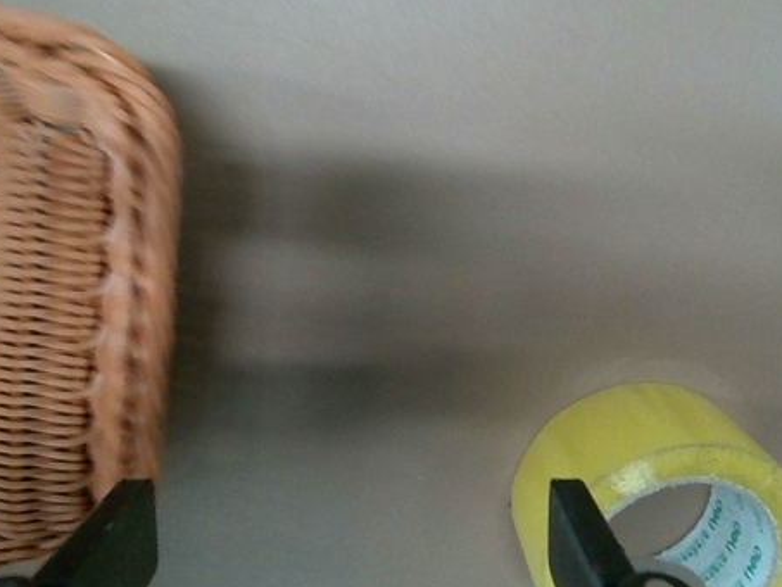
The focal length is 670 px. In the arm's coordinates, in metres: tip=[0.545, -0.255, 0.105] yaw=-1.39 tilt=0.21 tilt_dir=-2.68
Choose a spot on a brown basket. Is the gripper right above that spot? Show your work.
Brown basket: pixel (7, 145)
Where the gripper would land: (352, 321)
Offset right in the picture ≈ -0.120 m
Offset up in the picture ≈ 0.075 m
Picture right, in the arm's axes = (cos(yaw), sin(yaw)) = (cos(-1.39), sin(-1.39)) = (0.180, -0.984)
Picture up, in the arm's axes = (-sin(yaw), cos(yaw)) = (0.984, 0.180)
Move = offset right · picture right + offset up · picture up = -0.120 · (0.180, -0.984) + 0.075 · (0.984, 0.180) = (0.052, 0.132) m
Target = tip + move = (0.545, -0.255) + (0.052, 0.132) = (0.597, -0.123) m
Length of the move = √(0.052² + 0.132²) = 0.142 m
Lined up (within 0.02 m)? 0.142 ≥ 0.02, so no
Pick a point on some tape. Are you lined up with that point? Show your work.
Tape: pixel (641, 439)
Where the gripper would land: (352, 321)
Offset right in the picture ≈ 0.105 m
Offset up in the picture ≈ -0.034 m
Picture right, in the arm's axes = (cos(yaw), sin(yaw)) = (cos(-1.39), sin(-1.39)) = (0.180, -0.984)
Picture up, in the arm's axes = (-sin(yaw), cos(yaw)) = (0.984, 0.180)
Move = offset right · picture right + offset up · picture up = 0.105 · (0.180, -0.984) + (-0.034) · (0.984, 0.180) = (-0.015, -0.109) m
Target = tip + move = (0.545, -0.255) + (-0.015, -0.109) = (0.530, -0.364) m
Length of the move = √((-0.015)² + (-0.109)²) = 0.110 m
Lined up (within 0.02 m)? 0.110 ≥ 0.02, so no
